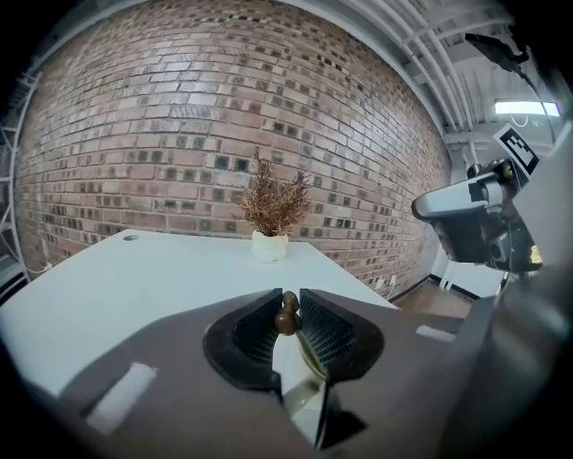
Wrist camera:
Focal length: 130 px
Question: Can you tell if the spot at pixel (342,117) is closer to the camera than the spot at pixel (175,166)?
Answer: no

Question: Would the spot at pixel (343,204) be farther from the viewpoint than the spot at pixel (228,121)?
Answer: yes

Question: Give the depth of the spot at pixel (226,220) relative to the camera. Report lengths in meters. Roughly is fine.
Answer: roughly 0.49 m

